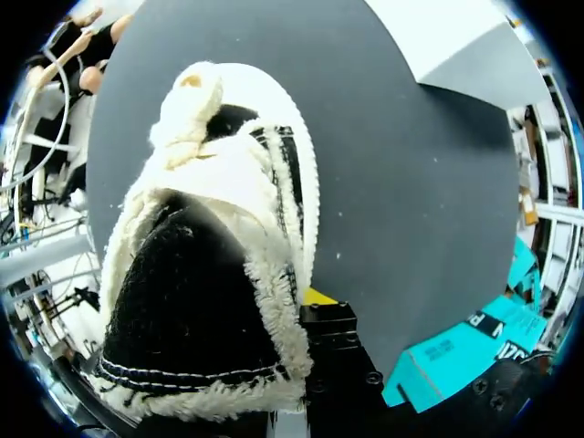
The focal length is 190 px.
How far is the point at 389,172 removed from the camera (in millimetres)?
144

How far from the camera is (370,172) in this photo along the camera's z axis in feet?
0.472

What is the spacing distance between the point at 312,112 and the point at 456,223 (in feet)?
0.604

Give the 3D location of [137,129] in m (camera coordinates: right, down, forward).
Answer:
(-0.151, -0.085, 0.128)

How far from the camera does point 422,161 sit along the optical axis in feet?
0.473

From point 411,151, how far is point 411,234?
0.249 feet

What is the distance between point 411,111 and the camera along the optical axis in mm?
138

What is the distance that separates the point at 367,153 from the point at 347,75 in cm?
7.5

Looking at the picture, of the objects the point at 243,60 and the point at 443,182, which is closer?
the point at 243,60

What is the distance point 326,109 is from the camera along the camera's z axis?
135 mm

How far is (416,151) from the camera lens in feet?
0.468

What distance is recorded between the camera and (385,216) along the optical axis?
0.488ft

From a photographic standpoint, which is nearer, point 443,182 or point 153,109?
point 153,109

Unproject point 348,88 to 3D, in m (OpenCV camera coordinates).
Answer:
(0.047, -0.107, 0.134)

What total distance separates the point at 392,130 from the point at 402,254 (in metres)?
0.110

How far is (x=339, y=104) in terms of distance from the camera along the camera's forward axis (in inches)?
5.32

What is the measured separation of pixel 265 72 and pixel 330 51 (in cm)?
6.6

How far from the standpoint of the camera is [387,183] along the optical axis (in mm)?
145

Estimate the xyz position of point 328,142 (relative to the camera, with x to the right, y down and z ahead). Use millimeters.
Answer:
(27, -56, 139)

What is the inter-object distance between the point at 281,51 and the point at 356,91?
77mm
